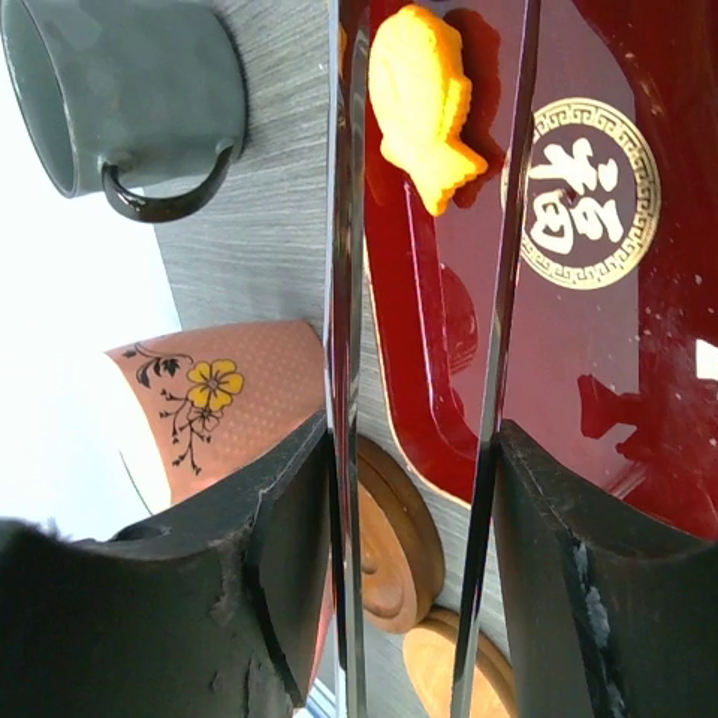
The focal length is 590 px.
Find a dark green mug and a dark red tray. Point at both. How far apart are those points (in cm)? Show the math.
Dark green mug: at (129, 86), depth ≈ 25.6 cm
Dark red tray: at (694, 380), depth ≈ 16.4 cm
Gap in the image plane ≈ 24.2 cm
Depth gap = 25.6 − 16.4 = 9.2 cm
Total distance = √(gap in the image plane² + depth gap²) = √(24.2² + 9.2²) = 25.9 cm
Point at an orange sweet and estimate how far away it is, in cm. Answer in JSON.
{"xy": [418, 86], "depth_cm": 18.6}
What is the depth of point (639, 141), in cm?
15.4
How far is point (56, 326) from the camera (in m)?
0.500
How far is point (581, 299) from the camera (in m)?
0.184
